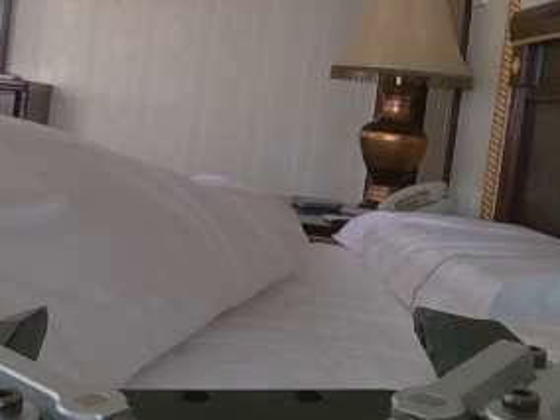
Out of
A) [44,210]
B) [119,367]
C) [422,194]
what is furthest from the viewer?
[422,194]

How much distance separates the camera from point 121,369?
73.0cm

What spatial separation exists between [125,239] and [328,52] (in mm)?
3071

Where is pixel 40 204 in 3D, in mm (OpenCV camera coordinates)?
(-196, -5, 616)

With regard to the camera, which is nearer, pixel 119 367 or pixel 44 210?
pixel 44 210

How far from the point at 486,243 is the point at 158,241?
0.82 m

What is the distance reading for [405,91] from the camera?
2.41 meters

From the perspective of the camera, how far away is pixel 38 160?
2.072 feet

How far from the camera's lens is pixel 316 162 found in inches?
146.17

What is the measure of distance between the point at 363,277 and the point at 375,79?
110.9cm

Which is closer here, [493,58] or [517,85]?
[517,85]

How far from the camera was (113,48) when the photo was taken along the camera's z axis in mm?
3554

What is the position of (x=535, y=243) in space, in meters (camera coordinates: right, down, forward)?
(0.467, 0.059, 1.494)

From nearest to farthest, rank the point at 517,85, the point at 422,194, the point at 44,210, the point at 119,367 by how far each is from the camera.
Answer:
the point at 44,210 < the point at 119,367 < the point at 517,85 < the point at 422,194

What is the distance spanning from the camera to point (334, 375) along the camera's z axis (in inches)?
36.14

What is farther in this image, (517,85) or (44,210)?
(517,85)

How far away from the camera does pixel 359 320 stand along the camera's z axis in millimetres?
1177

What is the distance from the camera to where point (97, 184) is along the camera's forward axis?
686 millimetres

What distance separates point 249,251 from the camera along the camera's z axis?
100.1 centimetres

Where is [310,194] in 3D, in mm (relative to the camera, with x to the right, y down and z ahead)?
(138, -81, 3738)

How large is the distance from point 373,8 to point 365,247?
39.51 inches

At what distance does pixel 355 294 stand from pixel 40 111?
2.50 m

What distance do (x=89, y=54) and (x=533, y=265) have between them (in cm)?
276.9
